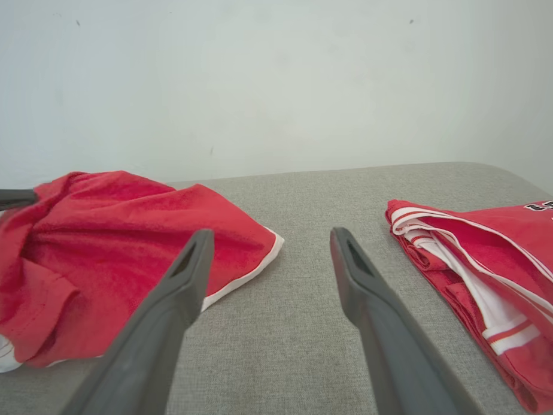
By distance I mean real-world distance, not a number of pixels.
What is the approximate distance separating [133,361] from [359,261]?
0.221 feet

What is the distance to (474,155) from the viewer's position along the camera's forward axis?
0.60m

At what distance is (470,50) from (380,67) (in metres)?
0.16

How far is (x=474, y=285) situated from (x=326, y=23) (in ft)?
1.56

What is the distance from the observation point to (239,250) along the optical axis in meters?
0.23

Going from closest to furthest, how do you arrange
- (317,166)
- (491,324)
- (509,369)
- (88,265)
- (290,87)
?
1. (509,369)
2. (491,324)
3. (88,265)
4. (290,87)
5. (317,166)

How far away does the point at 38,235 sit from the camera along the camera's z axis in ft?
0.62

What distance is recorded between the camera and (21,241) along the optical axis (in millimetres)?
177

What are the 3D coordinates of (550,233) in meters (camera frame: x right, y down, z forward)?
(0.223, 0.021, 0.226)

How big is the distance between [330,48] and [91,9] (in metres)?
0.40

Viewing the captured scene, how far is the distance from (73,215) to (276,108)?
1.431 ft

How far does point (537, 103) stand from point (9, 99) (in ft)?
3.30

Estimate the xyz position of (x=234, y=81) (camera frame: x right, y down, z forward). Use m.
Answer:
(-0.075, -0.226, 0.545)

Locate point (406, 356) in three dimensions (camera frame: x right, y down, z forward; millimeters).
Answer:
(29, 33, 62)

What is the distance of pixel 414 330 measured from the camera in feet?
0.22

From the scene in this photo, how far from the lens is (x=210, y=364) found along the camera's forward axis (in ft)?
0.60

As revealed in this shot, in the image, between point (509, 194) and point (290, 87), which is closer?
point (509, 194)

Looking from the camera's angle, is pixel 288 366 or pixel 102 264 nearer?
pixel 288 366

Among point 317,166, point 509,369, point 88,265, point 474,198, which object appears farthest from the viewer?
point 317,166

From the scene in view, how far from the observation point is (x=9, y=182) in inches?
24.89

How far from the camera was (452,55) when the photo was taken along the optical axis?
1.709 ft

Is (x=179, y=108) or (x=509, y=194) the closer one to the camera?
(x=509, y=194)

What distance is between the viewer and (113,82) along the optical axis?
547 mm
